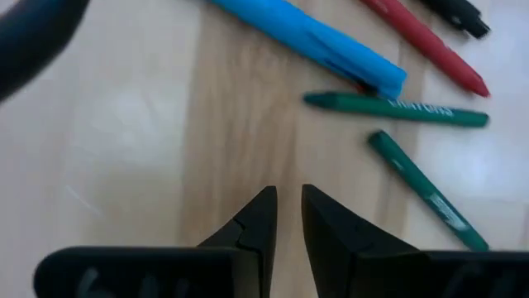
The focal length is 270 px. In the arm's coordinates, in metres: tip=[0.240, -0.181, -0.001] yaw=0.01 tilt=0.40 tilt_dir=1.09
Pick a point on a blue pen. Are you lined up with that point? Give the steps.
Blue pen: at (321, 45)
Going straight down, the gripper lands at: (286, 195)
Error right in the picture ≈ 0.012 m
Error up in the picture ≈ 0.061 m
Picture right, in the arm's axes = (cos(yaw), sin(yaw)) = (cos(0.01), sin(0.01)) = (1.000, 0.010)
Picture up, in the arm's axes = (-sin(yaw), cos(yaw)) = (-0.010, 1.000)
Move = error right × picture right + error up × picture up = 0.012 × (1.000, 0.010) + 0.061 × (-0.010, 1.000) = (0.011, 0.061) m
Target = tip + move = (0.240, -0.181) + (0.011, 0.061) = (0.251, -0.120) m
Length of the move = √(0.011² + 0.061²) = 0.062 m
Lined up (within 0.02 m)? 0.062 ≥ 0.02, so no
